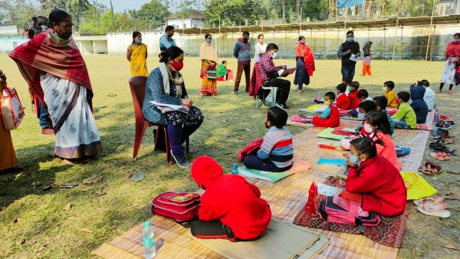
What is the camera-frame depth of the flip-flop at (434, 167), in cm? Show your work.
Edge pixels: (425, 162), (441, 172)
True size across the line of sight ≈ 24.2 cm
Apparent size = √((441 - 425)² + (172 - 162)²) = 19 px
Focal length ≈ 320 px
Distance = focal length × true size / apparent size = 320 × 24.2 / 19 = 407.6 cm
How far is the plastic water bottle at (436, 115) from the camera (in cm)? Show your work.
Edge pixels: (437, 108), (435, 123)
True size across the line of sight ≈ 30.7 cm
Apparent size = √((437 - 435)² + (123 - 108)²) = 15 px
Distance = focal length × true size / apparent size = 320 × 30.7 / 15 = 654.9 cm
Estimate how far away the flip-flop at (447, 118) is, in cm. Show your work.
Edge pixels: (439, 117), (453, 119)
True size across the line of sight ≈ 30.4 cm
Apparent size = √((453 - 439)² + (119 - 117)²) = 14 px
Distance = focal length × true size / apparent size = 320 × 30.4 / 14 = 694.9 cm
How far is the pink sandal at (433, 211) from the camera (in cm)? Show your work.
Edge pixels: (416, 207), (450, 213)
True size across the line of sight ≈ 33.5 cm
Apparent size = √((450 - 416)² + (213 - 207)²) = 35 px
Distance = focal length × true size / apparent size = 320 × 33.5 / 35 = 306.3 cm
